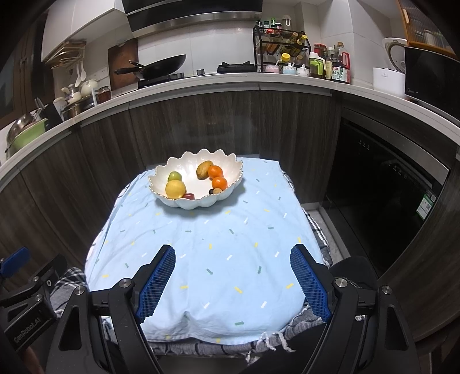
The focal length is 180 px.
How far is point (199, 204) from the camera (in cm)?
42.7
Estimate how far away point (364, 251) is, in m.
0.60
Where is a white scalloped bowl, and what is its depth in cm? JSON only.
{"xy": [187, 164], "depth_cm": 60.4}
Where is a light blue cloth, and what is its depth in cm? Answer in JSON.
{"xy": [232, 287], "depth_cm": 28.6}
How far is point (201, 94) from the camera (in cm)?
64.3
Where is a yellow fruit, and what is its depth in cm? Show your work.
Location: (174, 188)
Edge pixels: (165, 189), (186, 189)
Span in pixels = 186 − 165 = 21 px
Real span ≈ 5.9 cm
Depth = focal length × real span ÷ span in pixels = 180 × 5.9 ÷ 21 = 50.6 cm
